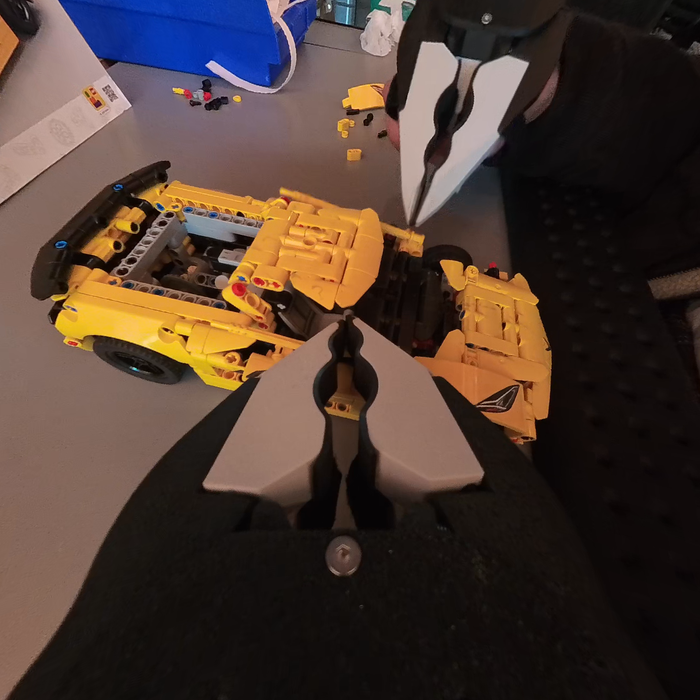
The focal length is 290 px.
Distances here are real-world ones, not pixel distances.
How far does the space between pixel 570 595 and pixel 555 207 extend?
311 millimetres

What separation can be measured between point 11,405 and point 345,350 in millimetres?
190

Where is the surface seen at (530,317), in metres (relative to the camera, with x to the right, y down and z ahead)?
(0.104, -0.019, 0.168)

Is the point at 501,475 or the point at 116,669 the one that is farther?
the point at 501,475

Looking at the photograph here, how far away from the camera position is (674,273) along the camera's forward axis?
251mm

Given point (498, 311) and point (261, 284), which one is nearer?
point (261, 284)

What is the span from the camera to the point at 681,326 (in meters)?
0.272

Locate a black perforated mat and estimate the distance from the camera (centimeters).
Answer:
(607, 341), 19.2 centimeters

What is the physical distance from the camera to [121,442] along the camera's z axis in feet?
0.522

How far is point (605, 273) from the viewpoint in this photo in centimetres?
22.4

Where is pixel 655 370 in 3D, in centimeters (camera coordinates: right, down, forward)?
(19.0, 1.2, 18.3)

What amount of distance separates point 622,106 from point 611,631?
36.4 cm

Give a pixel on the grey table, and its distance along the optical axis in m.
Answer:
(56, 436), 0.158 m

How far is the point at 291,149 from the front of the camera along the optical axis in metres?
0.314

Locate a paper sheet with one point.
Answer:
[56,124]

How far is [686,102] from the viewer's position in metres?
0.240

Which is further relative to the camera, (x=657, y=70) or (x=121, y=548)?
(x=657, y=70)

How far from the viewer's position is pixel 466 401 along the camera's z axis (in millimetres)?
87

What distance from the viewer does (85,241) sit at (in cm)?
15.5

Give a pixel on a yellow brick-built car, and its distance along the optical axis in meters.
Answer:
(158, 314), 0.140 meters

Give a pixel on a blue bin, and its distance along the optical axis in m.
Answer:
(182,33), 0.349 m

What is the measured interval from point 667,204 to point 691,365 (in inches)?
5.52
